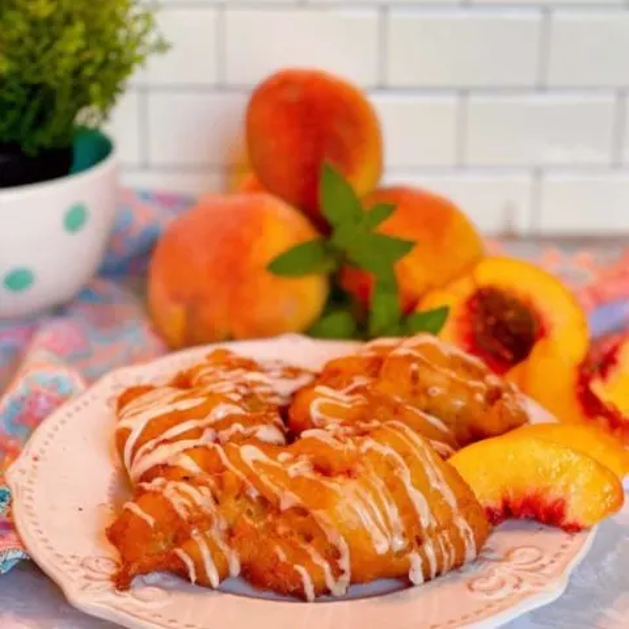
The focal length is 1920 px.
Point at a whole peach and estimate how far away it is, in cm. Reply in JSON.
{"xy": [231, 273], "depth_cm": 78.5}
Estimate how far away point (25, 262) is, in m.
0.783
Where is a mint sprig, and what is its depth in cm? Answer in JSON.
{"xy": [362, 256], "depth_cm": 79.2}
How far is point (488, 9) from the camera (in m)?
0.898
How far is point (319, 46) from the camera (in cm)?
90.3
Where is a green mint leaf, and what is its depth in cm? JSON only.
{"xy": [304, 260], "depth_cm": 79.1}
